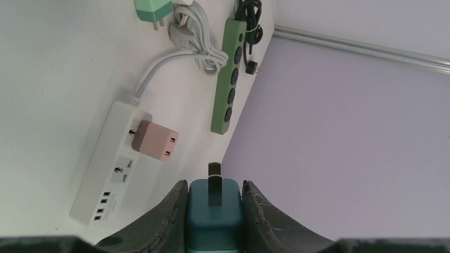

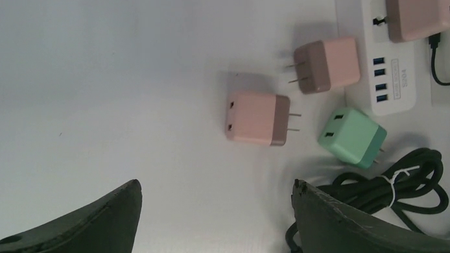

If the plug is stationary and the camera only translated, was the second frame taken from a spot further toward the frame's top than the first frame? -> No.
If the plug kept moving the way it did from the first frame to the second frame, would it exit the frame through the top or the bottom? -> The top.
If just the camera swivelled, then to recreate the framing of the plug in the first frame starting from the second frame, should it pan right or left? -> Right.
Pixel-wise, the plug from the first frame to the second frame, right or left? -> Right.
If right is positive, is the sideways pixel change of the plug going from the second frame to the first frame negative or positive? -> Negative.
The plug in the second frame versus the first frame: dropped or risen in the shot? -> Risen.
